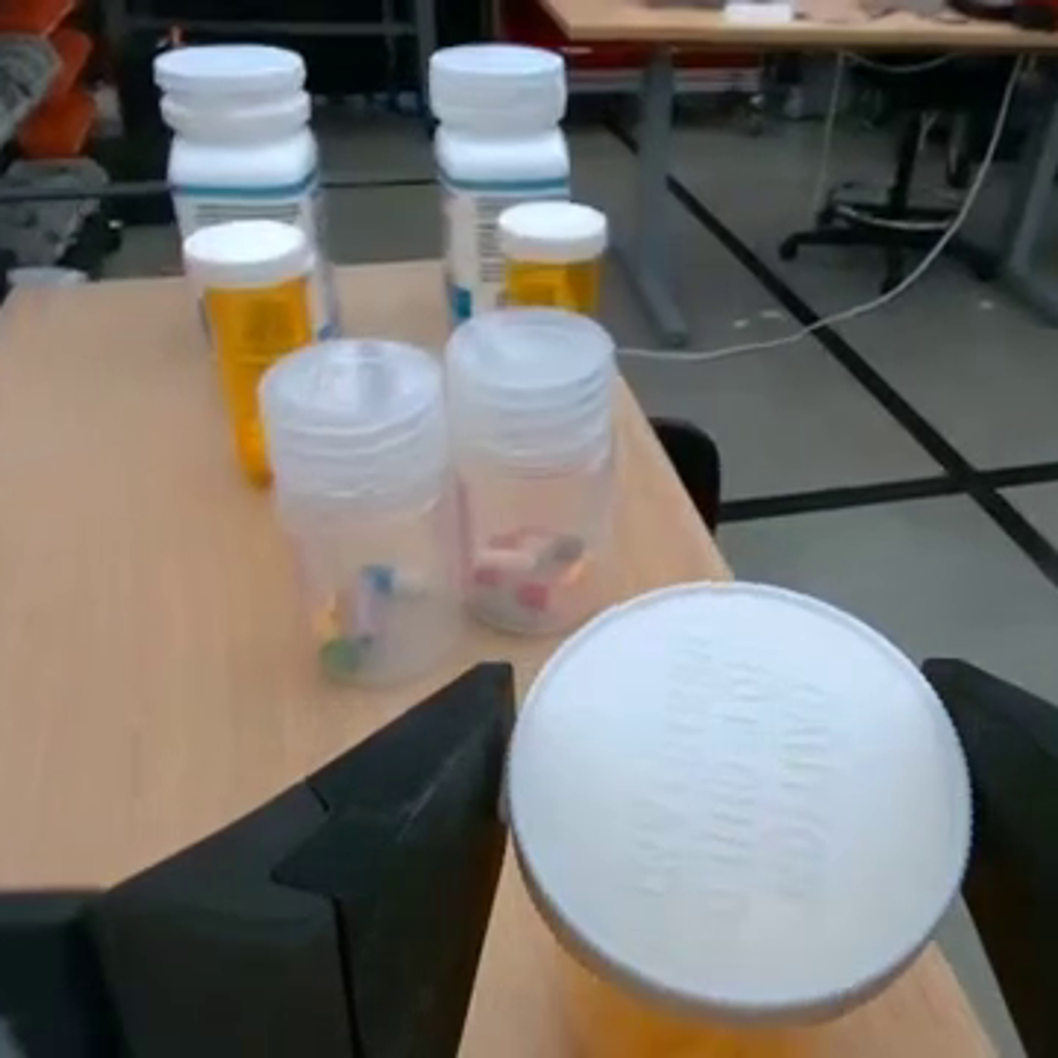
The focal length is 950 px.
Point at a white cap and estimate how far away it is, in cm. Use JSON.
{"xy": [739, 777], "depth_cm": 9.0}
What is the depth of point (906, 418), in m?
2.25
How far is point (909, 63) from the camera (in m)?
2.55
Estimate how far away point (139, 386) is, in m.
0.28
